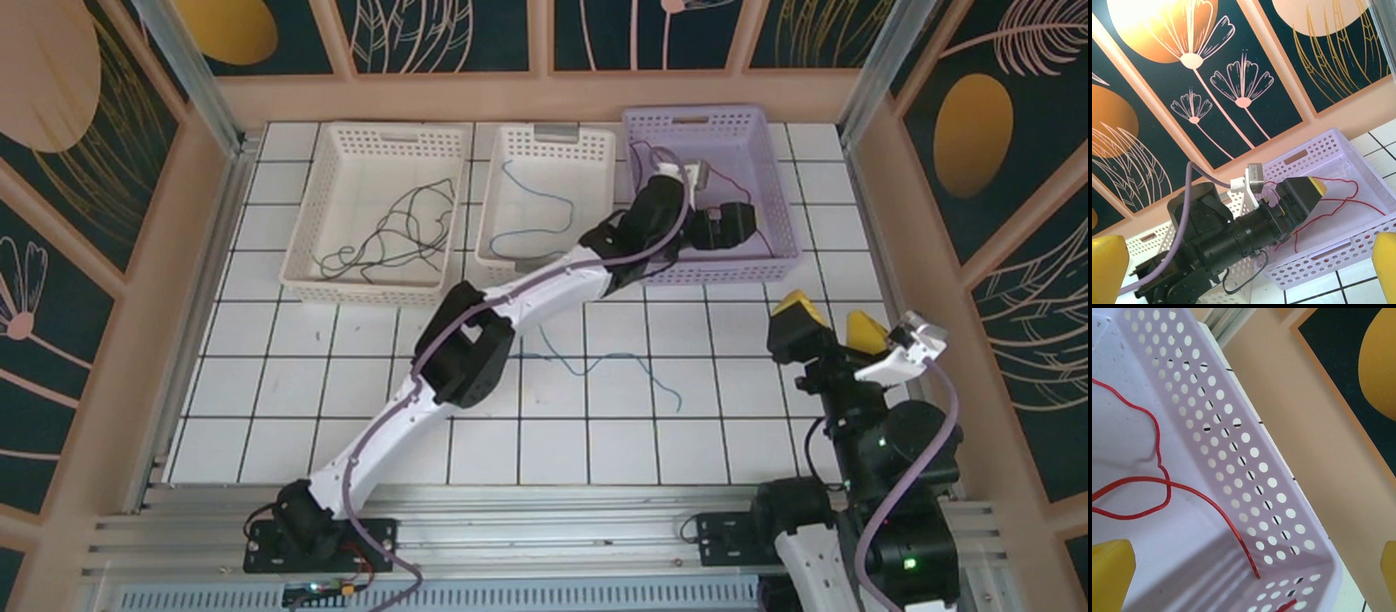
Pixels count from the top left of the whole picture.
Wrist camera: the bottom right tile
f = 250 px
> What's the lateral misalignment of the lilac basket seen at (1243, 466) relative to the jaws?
1.2 centimetres left
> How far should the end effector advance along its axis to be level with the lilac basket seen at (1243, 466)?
12.8 centimetres
